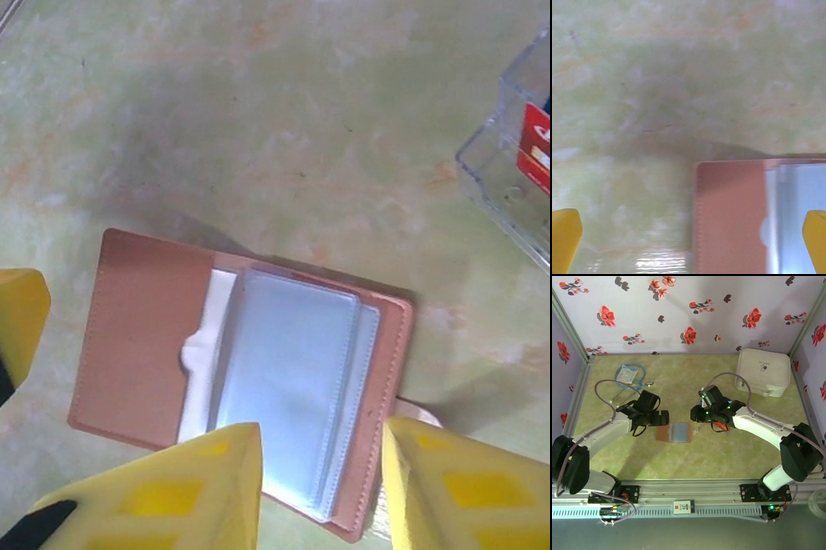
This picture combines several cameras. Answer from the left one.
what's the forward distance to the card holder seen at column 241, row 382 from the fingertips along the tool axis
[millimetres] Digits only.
114
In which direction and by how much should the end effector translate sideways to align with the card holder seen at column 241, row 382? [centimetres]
left by 3.5
